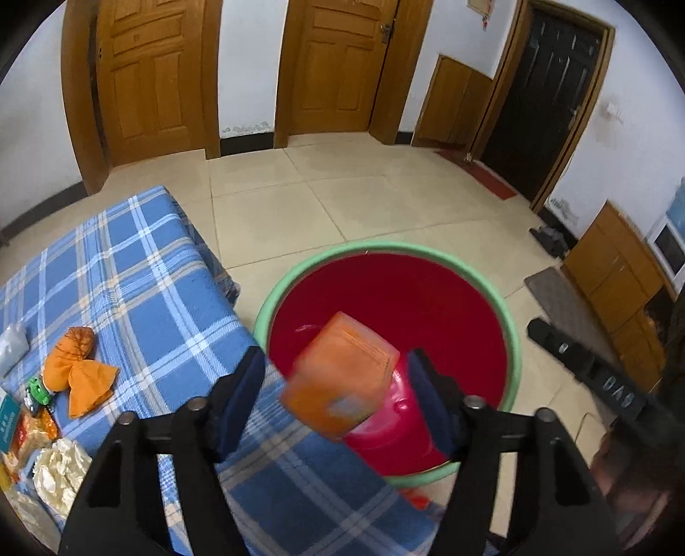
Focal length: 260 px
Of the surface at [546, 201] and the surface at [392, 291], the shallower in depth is the surface at [392, 291].
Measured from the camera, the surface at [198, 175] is 4.1 ft away.
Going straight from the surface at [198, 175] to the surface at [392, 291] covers 4.7 ft.
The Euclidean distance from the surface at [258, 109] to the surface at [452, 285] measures 5.2 ft.
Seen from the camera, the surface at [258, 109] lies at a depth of 4.2 ft.
